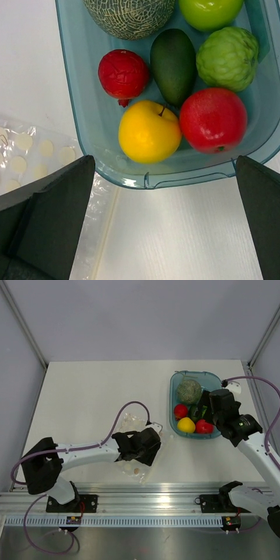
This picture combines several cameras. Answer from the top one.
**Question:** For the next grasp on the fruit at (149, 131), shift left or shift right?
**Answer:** left

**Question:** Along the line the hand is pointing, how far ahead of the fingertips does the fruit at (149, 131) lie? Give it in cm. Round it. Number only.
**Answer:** 10

